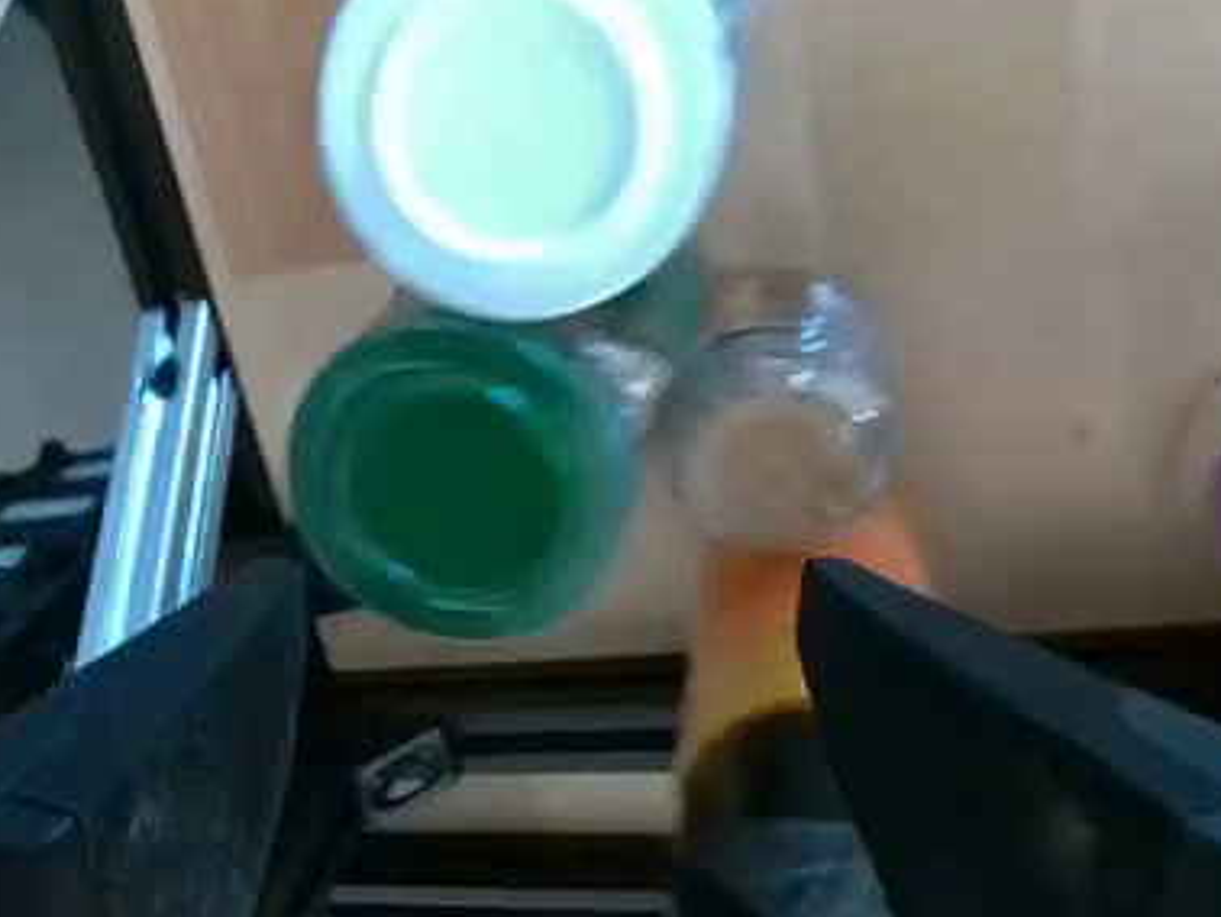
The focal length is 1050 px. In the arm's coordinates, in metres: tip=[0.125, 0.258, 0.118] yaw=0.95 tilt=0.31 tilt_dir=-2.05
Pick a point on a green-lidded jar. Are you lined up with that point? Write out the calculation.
Green-lidded jar: at (463, 460)
Going straight down, the gripper lands at: (606, 504)
Gap right in the picture ~ -0.018 m
Gap up in the picture ~ 0.004 m
Picture right, in the arm's axes = (cos(yaw), sin(yaw)) = (cos(0.95), sin(0.95)) = (0.582, 0.813)
Picture up, in the arm's axes = (-sin(yaw), cos(yaw)) = (-0.813, 0.582)
Move = gap right * picture right + gap up * picture up = -0.018 * (0.582, 0.813) + 0.004 * (-0.813, 0.582) = (-0.014, -0.012) m
New position = tip + move = (0.125, 0.258) + (-0.014, -0.012) = (0.111, 0.246) m
Length of the move = sqrt((-0.014)**2 + (-0.012)**2) = 0.018 m
Lined up (within 0.02 m)? 0.018 < 0.02, so yes
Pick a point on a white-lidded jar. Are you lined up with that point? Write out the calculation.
White-lidded jar: at (528, 50)
Going straight down, the gripper lands at: (606, 504)
Gap right in the picture ~ -0.011 m
Gap up in the picture ~ 0.053 m
Picture right, in the arm's axes = (cos(yaw), sin(yaw)) = (cos(0.95), sin(0.95)) = (0.582, 0.813)
Picture up, in the arm's axes = (-sin(yaw), cos(yaw)) = (-0.813, 0.582)
Move = gap right * picture right + gap up * picture up = -0.011 * (0.582, 0.813) + 0.053 * (-0.813, 0.582) = (-0.049, 0.022) m
New position = tip + move = (0.125, 0.258) + (-0.049, 0.022) = (0.076, 0.280) m
Length of the move = sqrt((-0.049)**2 + 0.022**2) = 0.054 m
Lined up (within 0.02 m)? 0.054 >= 0.02, so no
